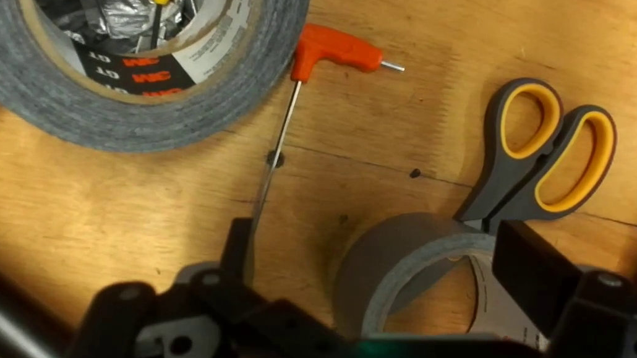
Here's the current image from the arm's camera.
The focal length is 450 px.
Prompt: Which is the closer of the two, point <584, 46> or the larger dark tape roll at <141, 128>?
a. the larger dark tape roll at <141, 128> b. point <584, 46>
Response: a

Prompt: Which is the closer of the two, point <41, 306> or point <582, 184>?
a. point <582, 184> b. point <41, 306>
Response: b

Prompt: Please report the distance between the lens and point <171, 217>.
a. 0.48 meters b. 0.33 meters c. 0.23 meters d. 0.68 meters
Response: c

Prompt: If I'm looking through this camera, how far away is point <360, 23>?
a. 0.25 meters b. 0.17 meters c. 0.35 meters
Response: a

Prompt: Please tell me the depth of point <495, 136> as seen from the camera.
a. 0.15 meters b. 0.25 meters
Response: b

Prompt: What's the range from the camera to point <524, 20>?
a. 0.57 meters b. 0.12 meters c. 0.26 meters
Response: c

